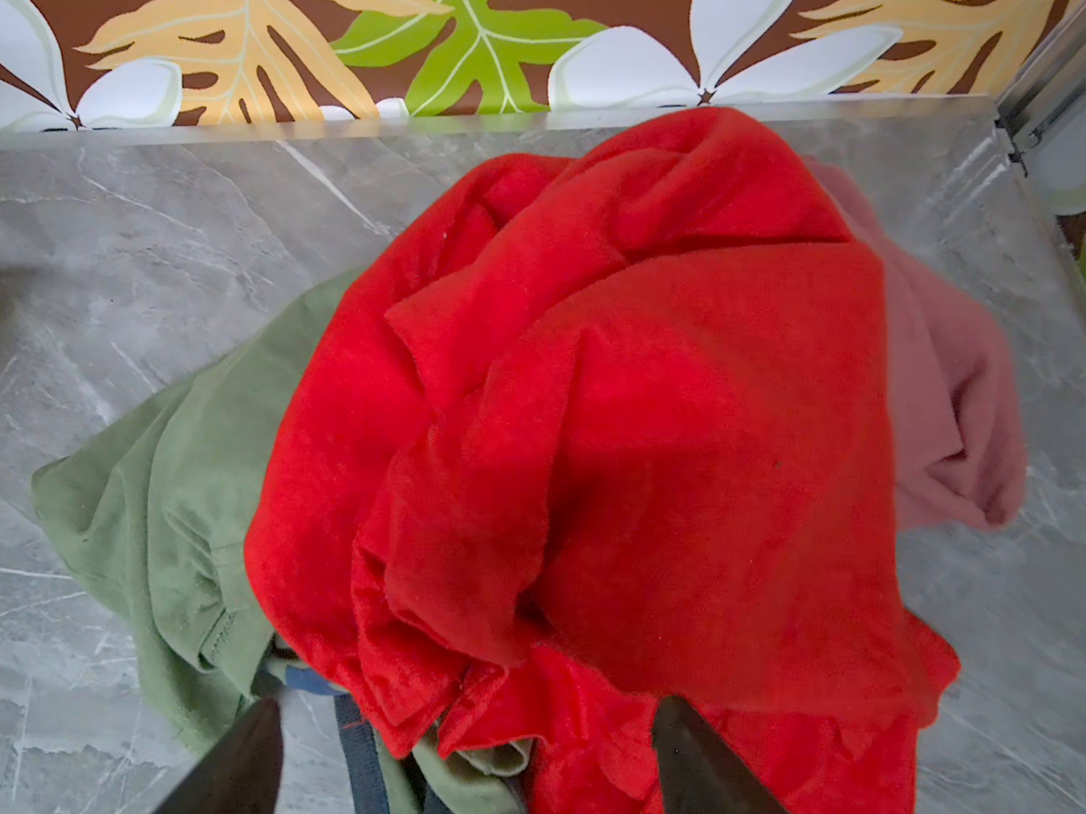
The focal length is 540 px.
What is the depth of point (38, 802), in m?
0.26
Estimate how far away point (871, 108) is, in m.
0.39
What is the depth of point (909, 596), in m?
0.26
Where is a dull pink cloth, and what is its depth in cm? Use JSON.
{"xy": [955, 413], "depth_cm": 24.4}
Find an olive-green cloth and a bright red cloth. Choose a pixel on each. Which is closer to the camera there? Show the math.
Olive-green cloth: pixel (104, 490), depth ≈ 26.9 cm
Bright red cloth: pixel (575, 513), depth ≈ 13.5 cm
Depths: 13.5 < 26.9
Closer to the camera: bright red cloth
